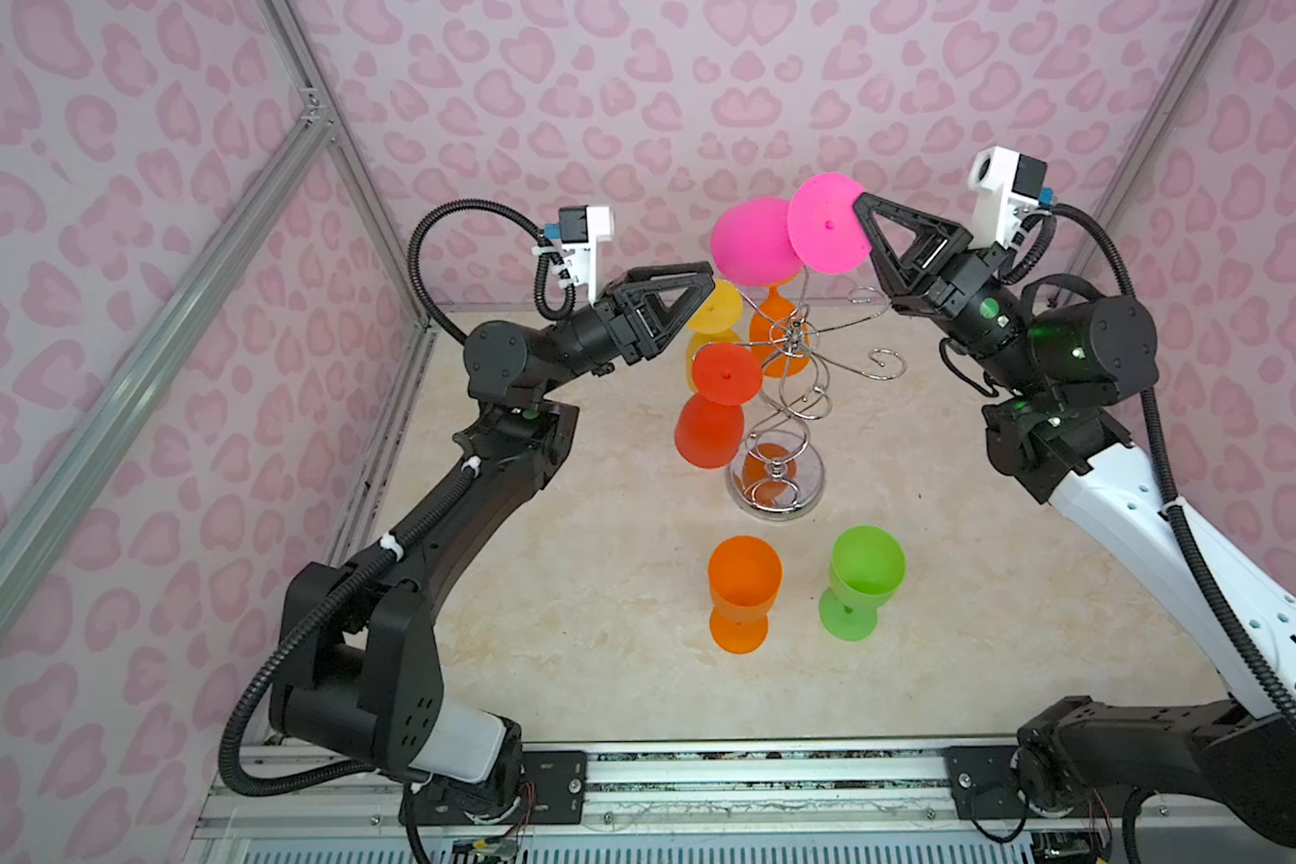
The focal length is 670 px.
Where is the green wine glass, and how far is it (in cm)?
(867, 565), 79.8 cm
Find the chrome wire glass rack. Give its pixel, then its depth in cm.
(778, 475), 98.6 cm
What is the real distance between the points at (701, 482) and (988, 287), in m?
0.59
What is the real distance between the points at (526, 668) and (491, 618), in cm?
8.3
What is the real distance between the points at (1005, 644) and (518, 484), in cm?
65.6
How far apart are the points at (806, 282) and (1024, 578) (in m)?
0.51
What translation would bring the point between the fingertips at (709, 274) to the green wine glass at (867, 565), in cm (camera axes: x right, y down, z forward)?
18.8, 32.3, 17.6
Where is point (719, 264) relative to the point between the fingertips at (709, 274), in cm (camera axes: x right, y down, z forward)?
1.0, -1.5, 3.2
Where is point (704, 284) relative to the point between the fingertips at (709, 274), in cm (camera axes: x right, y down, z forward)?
-0.5, 1.3, -3.6
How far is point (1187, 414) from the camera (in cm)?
97.0
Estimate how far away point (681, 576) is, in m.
0.92
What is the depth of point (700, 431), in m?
0.82
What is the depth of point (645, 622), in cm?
87.1
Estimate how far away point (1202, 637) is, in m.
0.45
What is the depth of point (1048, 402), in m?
0.50
